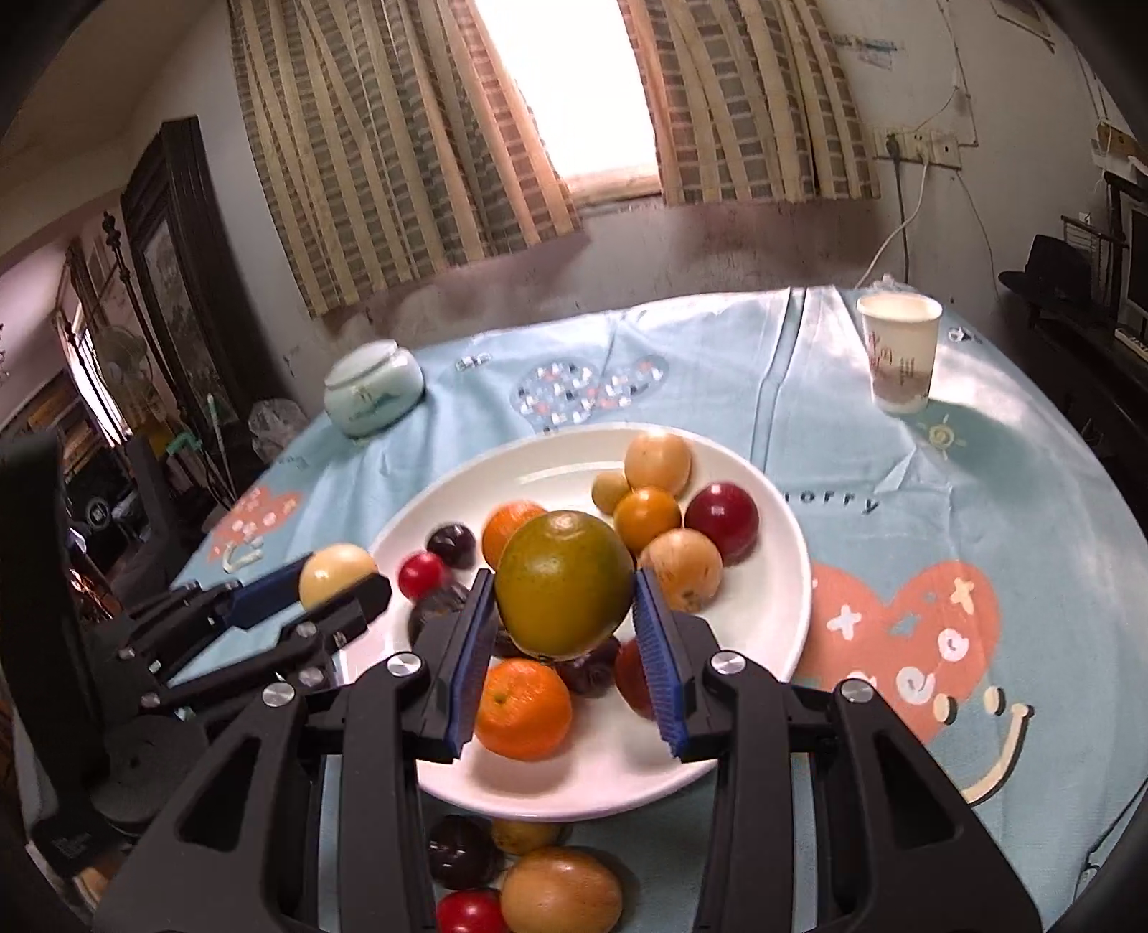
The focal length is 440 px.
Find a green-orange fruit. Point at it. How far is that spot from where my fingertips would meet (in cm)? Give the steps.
Where the fingertips would meet: pixel (572, 590), depth ~ 12.9 cm
Green-orange fruit: pixel (564, 582), depth ~ 10.4 cm
Ahead = object depth - fingertip depth = 10.4 - 12.9 = -2.5 cm
Right of the fingertips ~ -0.2 cm
Down from the fingertips ~ -0.9 cm
Straight-line distance = sqrt(ahead**2 + right**2 + down**2) = sqrt((-2.5)**2 + (-0.2)**2 + (-0.9)**2) = 2.7 cm
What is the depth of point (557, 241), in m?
0.966
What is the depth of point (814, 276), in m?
0.850
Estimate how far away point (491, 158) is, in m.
0.764
